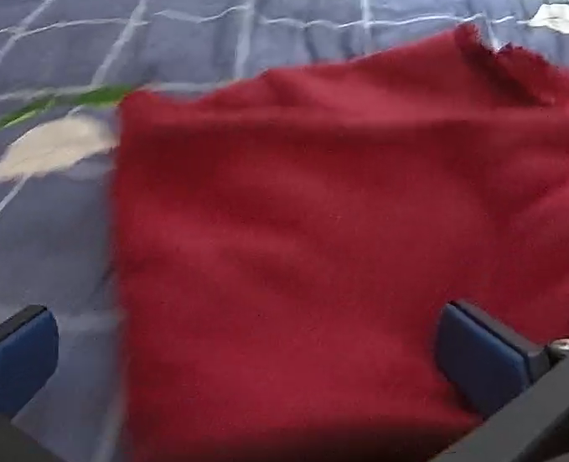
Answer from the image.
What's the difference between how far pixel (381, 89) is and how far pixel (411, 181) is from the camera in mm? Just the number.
59
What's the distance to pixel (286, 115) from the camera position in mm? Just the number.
223
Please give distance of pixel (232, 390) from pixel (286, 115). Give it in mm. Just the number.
118
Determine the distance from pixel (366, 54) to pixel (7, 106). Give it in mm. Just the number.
175
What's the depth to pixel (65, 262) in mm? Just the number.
192
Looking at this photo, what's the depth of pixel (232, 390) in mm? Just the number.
134
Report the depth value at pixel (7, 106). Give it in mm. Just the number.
263
